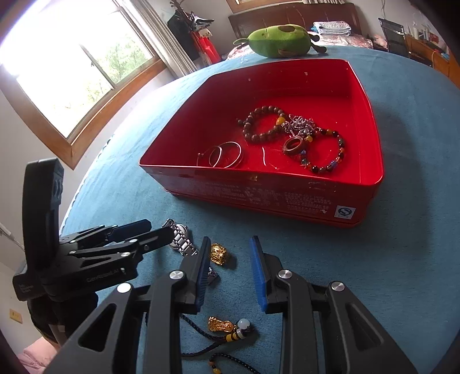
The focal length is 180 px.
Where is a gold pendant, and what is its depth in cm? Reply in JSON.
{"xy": [219, 253], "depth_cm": 16.2}
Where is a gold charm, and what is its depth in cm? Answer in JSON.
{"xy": [221, 326], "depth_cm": 12.8}
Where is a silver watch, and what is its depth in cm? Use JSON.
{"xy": [180, 235], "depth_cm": 19.4}
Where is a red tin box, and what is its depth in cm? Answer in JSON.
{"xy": [258, 196], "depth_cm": 14.4}
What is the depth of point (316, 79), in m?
0.212
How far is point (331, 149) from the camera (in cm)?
17.7
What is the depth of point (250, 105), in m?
0.286
